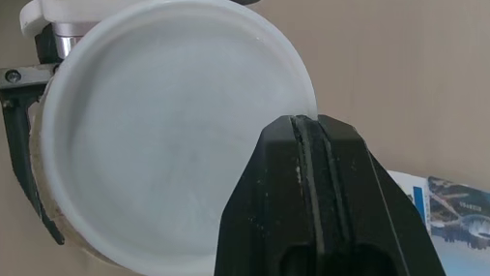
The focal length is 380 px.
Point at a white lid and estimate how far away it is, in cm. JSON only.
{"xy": [162, 101], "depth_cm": 9.9}
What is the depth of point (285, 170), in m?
0.067
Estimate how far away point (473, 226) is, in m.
0.335
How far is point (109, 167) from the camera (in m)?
0.093
